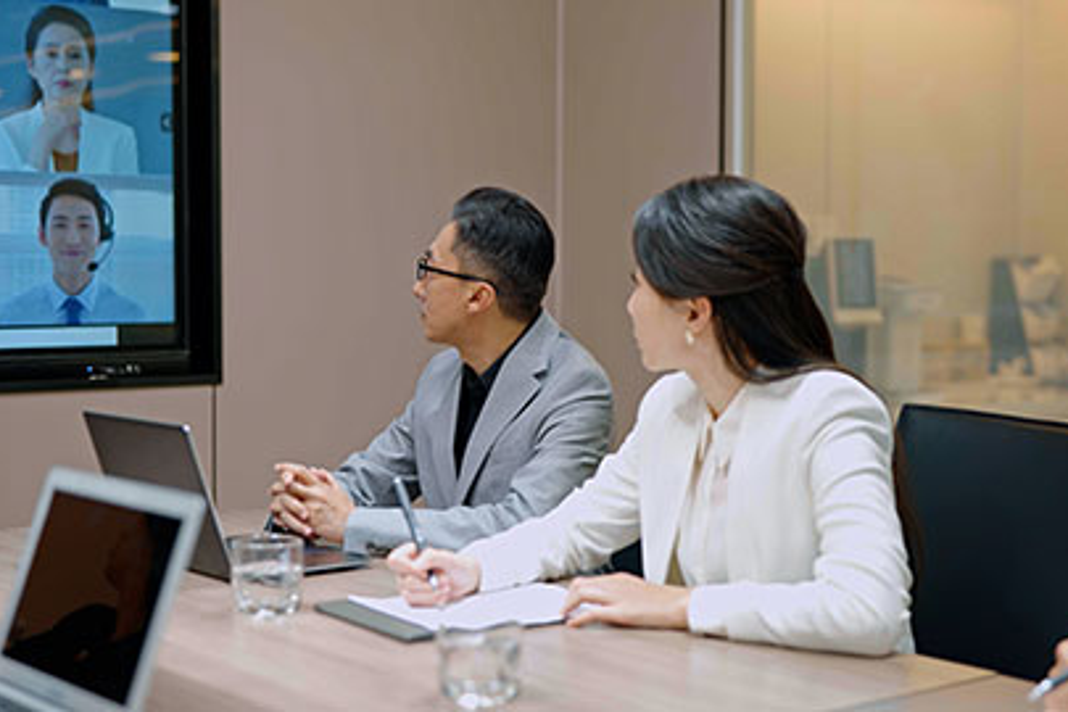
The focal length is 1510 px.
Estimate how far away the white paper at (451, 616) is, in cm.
211.7
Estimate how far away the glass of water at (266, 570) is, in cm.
210.2
